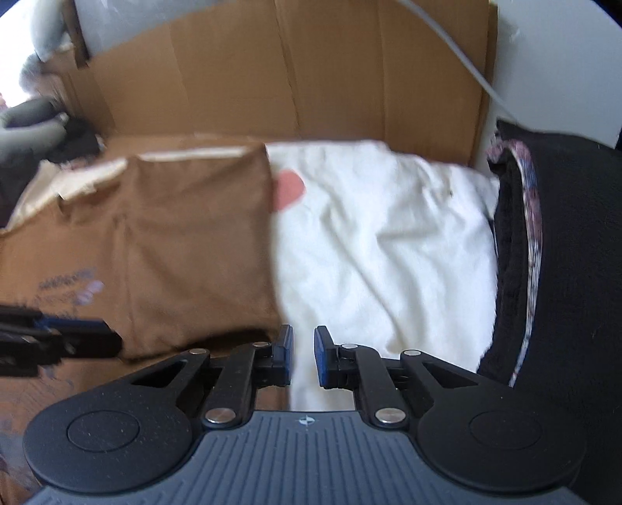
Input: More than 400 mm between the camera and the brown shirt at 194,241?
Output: nope
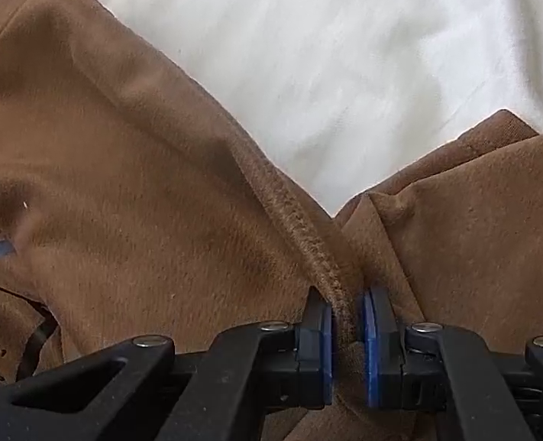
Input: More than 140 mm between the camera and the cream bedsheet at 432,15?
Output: yep
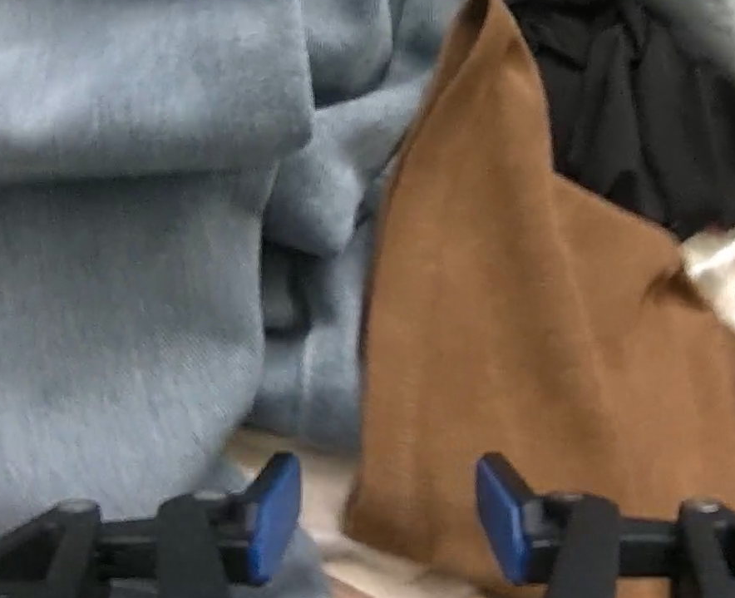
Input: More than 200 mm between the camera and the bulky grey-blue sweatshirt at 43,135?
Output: nope
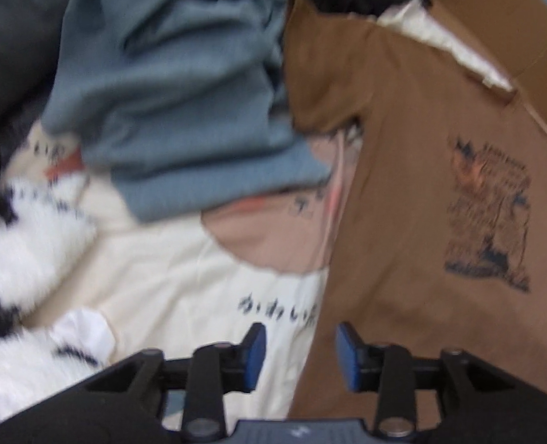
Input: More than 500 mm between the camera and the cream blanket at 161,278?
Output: nope
